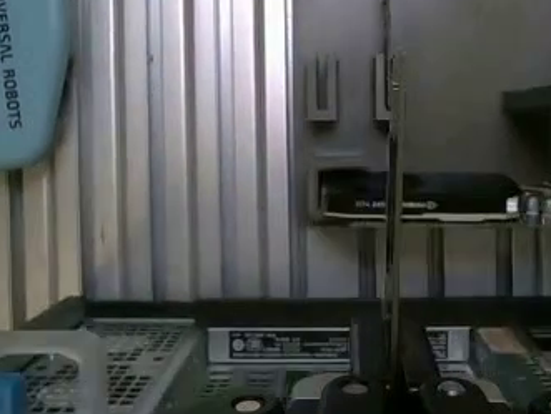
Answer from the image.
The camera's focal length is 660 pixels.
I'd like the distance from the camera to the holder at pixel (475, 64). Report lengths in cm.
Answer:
35.3 centimetres
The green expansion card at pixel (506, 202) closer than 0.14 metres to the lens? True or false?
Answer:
false
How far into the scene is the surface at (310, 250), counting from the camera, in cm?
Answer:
37.7 centimetres
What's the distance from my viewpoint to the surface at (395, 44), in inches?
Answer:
14.0 inches
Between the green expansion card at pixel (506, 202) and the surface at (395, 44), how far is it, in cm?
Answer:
11.6 centimetres
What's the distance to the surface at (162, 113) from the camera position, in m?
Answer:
0.375 metres
